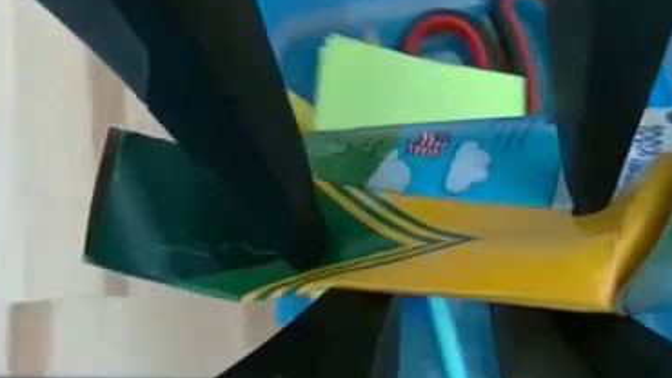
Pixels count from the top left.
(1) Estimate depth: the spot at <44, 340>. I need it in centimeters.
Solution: 23.9
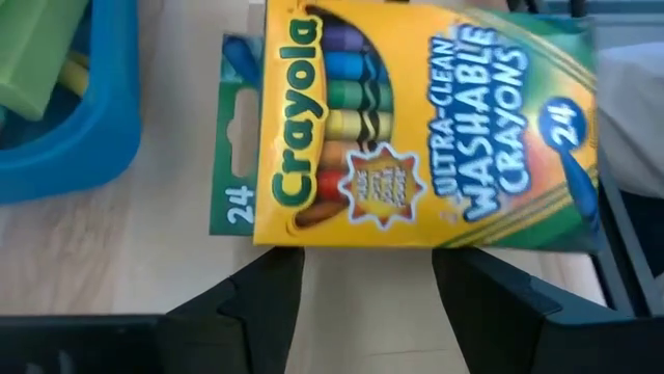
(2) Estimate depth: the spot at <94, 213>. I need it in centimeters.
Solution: 13.7
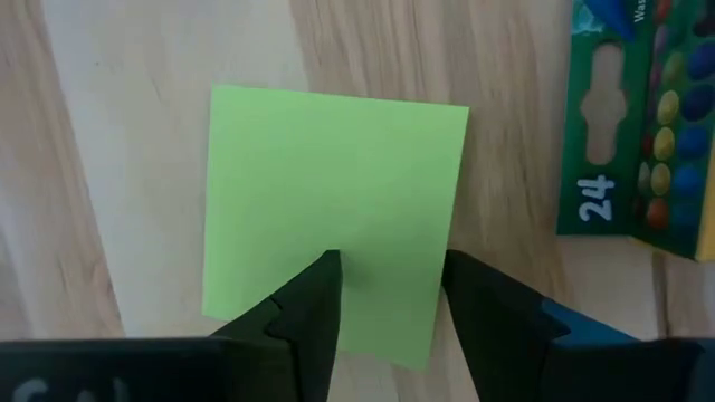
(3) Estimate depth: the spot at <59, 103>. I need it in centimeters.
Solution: 12.6
